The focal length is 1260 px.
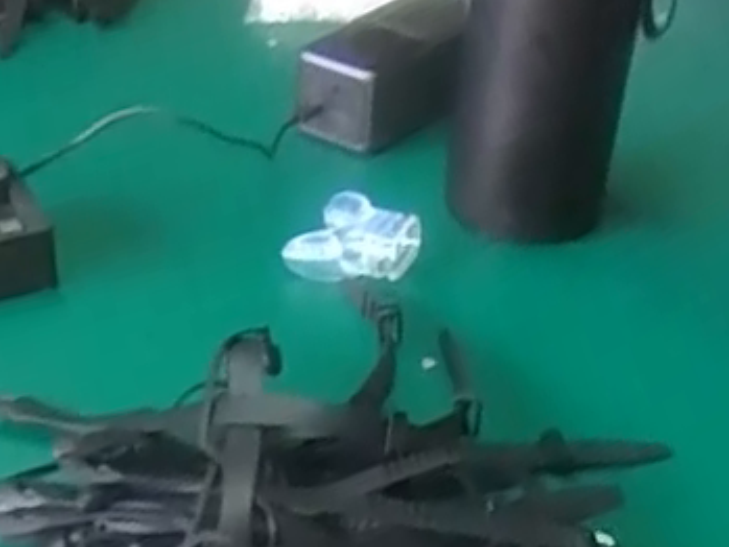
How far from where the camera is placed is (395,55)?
2.174ft

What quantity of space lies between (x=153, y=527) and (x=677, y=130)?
1.484 ft

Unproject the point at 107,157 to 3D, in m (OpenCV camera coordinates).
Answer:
(-0.119, -0.054, 0.578)

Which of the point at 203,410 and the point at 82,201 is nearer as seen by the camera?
the point at 203,410

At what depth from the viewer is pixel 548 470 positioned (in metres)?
0.478

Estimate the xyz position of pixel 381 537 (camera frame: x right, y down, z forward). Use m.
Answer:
(0.005, 0.084, 0.403)

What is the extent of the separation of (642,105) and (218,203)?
279 mm

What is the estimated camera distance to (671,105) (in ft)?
2.507

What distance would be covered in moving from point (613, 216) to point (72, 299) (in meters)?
0.265

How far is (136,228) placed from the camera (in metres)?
0.598

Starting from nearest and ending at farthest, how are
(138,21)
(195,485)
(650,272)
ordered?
(195,485) → (650,272) → (138,21)

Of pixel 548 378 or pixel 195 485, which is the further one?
pixel 548 378

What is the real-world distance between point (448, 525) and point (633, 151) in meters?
0.337

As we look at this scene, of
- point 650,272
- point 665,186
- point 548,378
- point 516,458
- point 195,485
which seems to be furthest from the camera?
point 665,186

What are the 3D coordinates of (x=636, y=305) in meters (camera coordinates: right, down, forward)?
(0.125, 0.015, 0.601)

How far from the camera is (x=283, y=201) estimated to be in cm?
61.1

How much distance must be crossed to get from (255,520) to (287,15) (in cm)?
46.7

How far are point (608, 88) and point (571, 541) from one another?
9.78 inches

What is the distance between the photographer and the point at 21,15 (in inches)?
31.00

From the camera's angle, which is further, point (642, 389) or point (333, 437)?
point (642, 389)

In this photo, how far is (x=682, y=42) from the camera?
2.715ft

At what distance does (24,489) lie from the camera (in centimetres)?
42.4

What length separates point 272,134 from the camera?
664 millimetres
